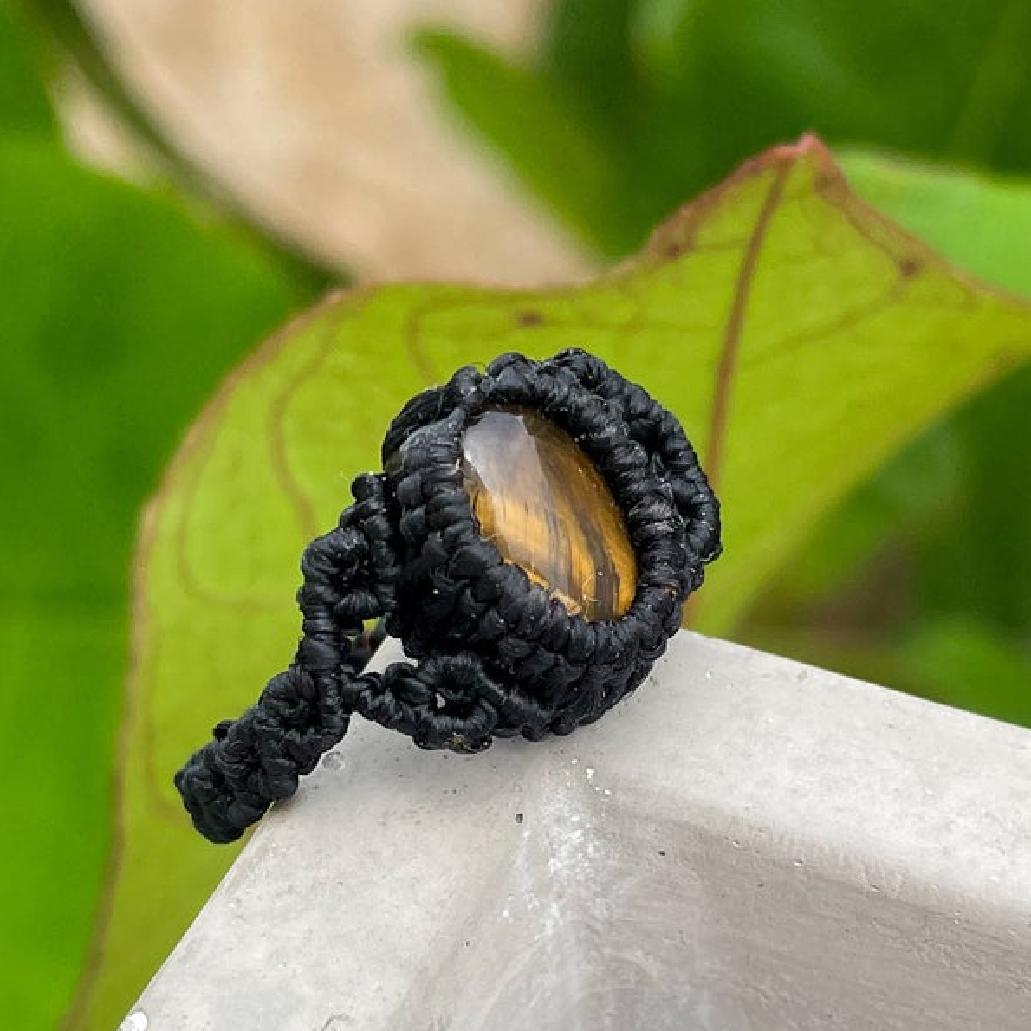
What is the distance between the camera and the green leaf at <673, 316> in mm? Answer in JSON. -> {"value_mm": 157}
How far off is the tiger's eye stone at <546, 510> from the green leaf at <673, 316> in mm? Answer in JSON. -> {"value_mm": 31}
